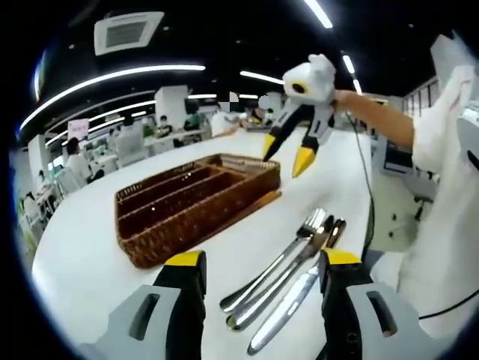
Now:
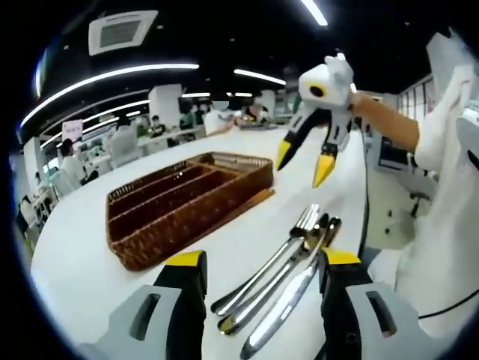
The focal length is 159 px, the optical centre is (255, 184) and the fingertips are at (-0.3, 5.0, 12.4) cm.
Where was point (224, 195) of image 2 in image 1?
[233, 196]
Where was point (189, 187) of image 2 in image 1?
[198, 187]
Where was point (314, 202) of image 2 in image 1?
[320, 206]
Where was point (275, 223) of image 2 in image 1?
[282, 224]
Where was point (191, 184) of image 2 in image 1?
[201, 185]
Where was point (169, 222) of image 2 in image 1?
[180, 221]
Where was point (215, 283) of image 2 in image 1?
[223, 281]
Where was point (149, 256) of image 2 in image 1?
[158, 254]
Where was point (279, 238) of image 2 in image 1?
[286, 238]
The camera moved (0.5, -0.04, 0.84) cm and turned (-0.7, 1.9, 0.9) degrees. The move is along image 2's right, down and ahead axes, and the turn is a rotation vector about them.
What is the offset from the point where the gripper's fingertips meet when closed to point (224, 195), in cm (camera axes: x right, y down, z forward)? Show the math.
Match in image 1: (233, 196)
Lens distortion: small
Without the rotation = (233, 196) rotated by (0.7, -1.9, -0.9) degrees = (228, 194)
Disparity in x = 228 − 224 = 4 px, too small to triangulate
Depth by eye ≈ 25.2 cm
Right of the camera = (x − centre x) × depth ÷ focal length = (224 − 255) × 25.2 ÷ 159 = -4.9 cm
Down from the camera = (y − centre y) × depth ÷ focal length = (195 − 184) × 25.2 ÷ 159 = 1.7 cm
Offset = (right, down, depth) − fingertips = (-4.9, 1.7, 25.2) − (-0.3, 5.0, 12.4) = (-4.6, -3.3, 12.8) cm
If I closed now, would that point be between the fingertips? no
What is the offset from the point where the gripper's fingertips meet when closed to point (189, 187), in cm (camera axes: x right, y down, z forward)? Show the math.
Match in image 1: (198, 187)
Lens distortion: small
Without the rotation = (198, 187) rotated by (0.7, -1.9, -0.9) degrees = (192, 186)
Disparity in x = 192 − 189 = 3 px, too small to triangulate
Depth by eye ≈ 28.9 cm
Right of the camera ≈ -12.8 cm
Down from the camera ≈ 0.4 cm
Offset = (right, down, depth) − fingertips = (-12.8, 0.4, 28.9) − (-0.3, 5.0, 12.4) = (-12.5, -4.6, 16.5) cm
If I closed now, would that point be between the fingertips? no
